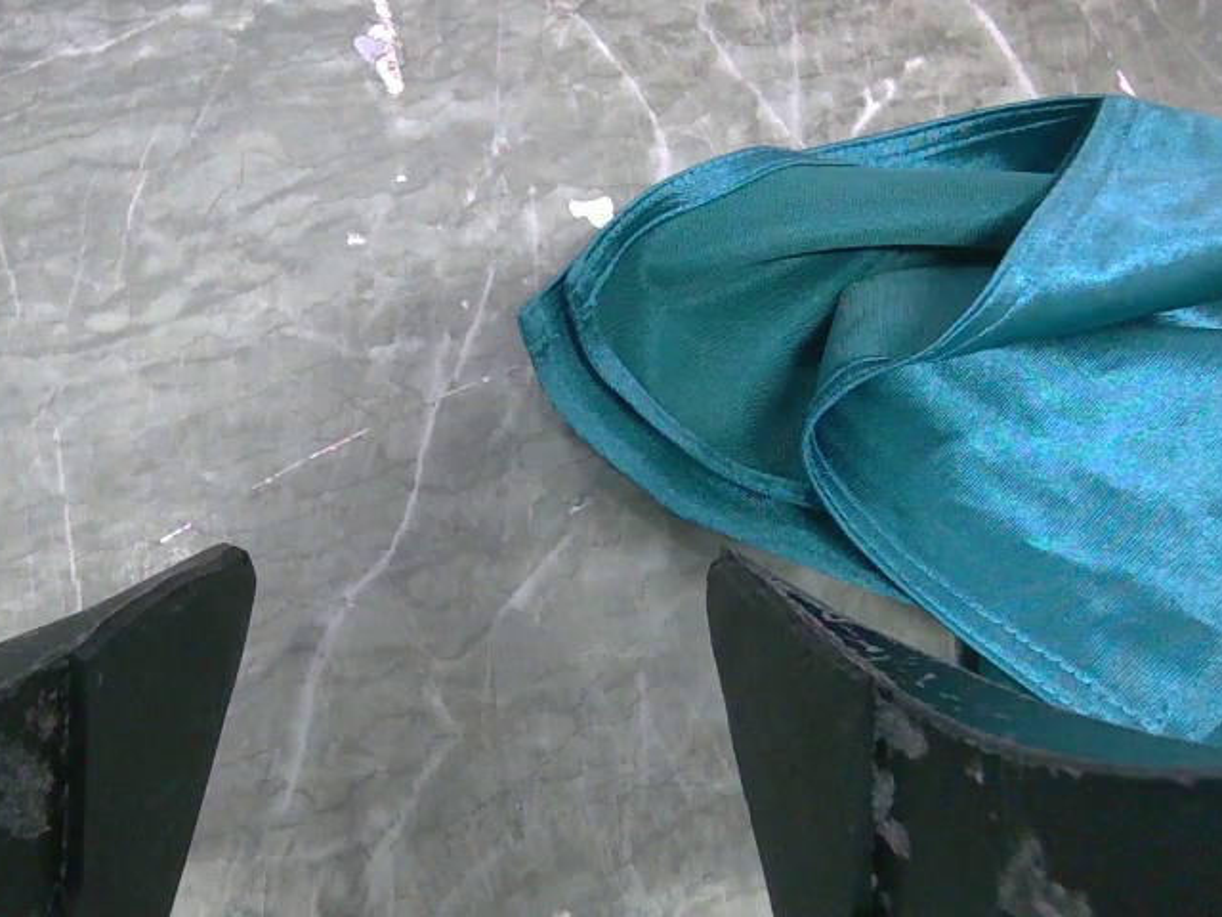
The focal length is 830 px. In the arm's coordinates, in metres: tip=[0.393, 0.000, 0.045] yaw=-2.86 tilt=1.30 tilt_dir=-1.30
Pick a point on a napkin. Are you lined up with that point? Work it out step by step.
Napkin: at (1001, 383)
Going straight down, the gripper lands at: (471, 604)
Offset right in the image ~ 0.105 m
Offset up in the image ~ 0.040 m
Image right, in the arm's axes = (cos(yaw), sin(yaw)) = (cos(-2.86), sin(-2.86)) = (-0.961, -0.278)
Image up, in the arm's axes = (-sin(yaw), cos(yaw)) = (0.278, -0.961)
Move = offset right * image right + offset up * image up = 0.105 * (-0.961, -0.278) + 0.040 * (0.278, -0.961) = (-0.090, -0.068) m
Goal = tip + move = (0.393, 0.000) + (-0.090, -0.068) = (0.303, -0.068) m
Distance to move = sqrt((-0.090)**2 + (-0.068)**2) = 0.113 m
Lined up (within 0.02 m)? 0.113 >= 0.02, so no
